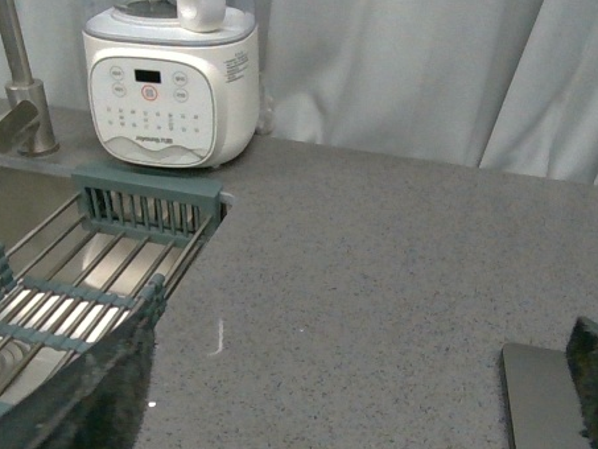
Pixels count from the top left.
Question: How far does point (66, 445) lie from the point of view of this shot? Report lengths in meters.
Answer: ~0.069 meters

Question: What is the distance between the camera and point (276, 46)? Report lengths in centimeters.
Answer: ~74.5 centimeters

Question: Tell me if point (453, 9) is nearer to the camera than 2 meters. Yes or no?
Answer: yes

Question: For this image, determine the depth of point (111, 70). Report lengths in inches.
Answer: ~23.9 inches

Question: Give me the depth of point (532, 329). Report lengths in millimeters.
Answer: ~478 millimeters

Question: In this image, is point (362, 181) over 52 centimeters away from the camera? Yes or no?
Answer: yes

